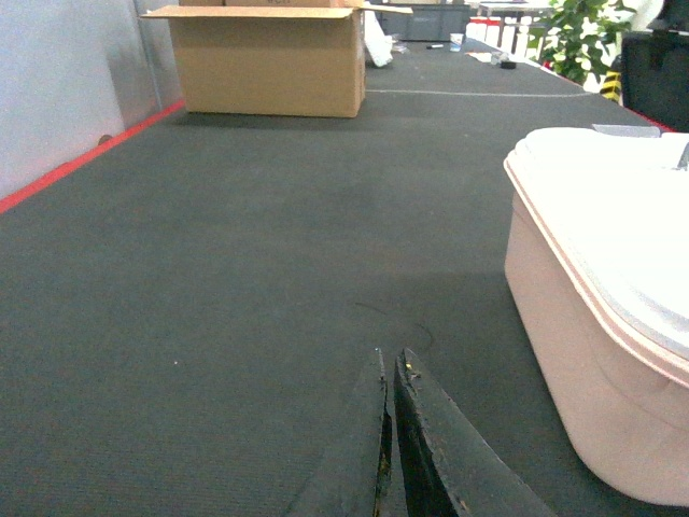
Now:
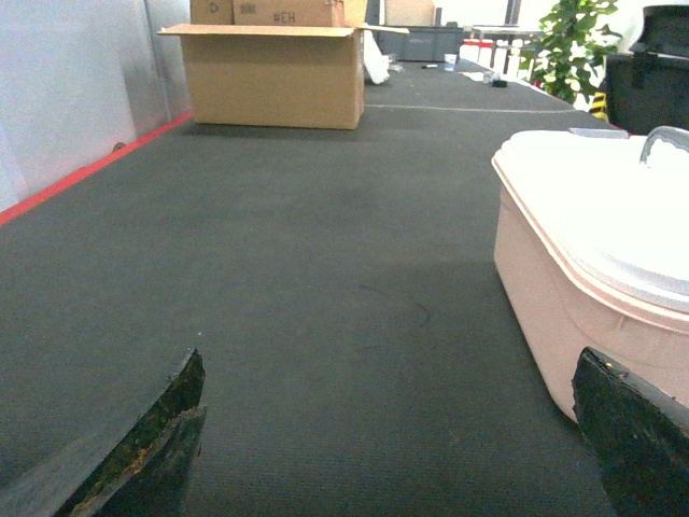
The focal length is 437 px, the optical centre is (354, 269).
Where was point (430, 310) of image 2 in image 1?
[433, 332]
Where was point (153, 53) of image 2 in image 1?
[140, 37]
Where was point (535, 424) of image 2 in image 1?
[553, 479]
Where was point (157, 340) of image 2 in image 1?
[128, 371]
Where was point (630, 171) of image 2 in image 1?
[665, 181]
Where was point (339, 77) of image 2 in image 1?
[338, 61]
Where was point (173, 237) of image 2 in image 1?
[155, 244]
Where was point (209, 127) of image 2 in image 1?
[201, 116]
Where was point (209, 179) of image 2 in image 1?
[198, 175]
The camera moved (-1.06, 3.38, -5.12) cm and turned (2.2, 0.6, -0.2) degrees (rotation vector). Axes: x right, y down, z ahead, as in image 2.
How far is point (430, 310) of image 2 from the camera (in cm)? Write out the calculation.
In image 1: (433, 332)
Lens distortion: small
Without the rotation = (433, 332) rotated by (-2.2, -0.6, 0.2) degrees = (429, 349)
Shift in y = 349 − 310 = 39 px
Pixels from centre = 349 − 269 = 80 px
Depth = (focal length × move down − pixels from centre × move ahead) ÷ shift = (437 × 3.38 − 80 × (-5.12)) ÷ 39 = (1477.06 − (-409.6)) ÷ 39 = 1886.66 ÷ 39 = 48.4 cm
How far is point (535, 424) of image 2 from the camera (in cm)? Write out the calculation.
In image 1: (553, 479)
Lens distortion: small
Without the rotation = (553, 479) rotated by (-2.2, -0.6, 0.2) degrees = (551, 500)
Shift in y = 500 − 424 = 76 px
Pixels from centre = 500 − 269 = 231 px
Depth = (focal length × move down − pixels from centre × move ahead) ÷ shift = (437 × 3.38 − 231 × (-5.12)) ÷ 76 = (1477.06 − (-1182.72)) ÷ 76 = 2659.78 ÷ 76 = 35.0 cm
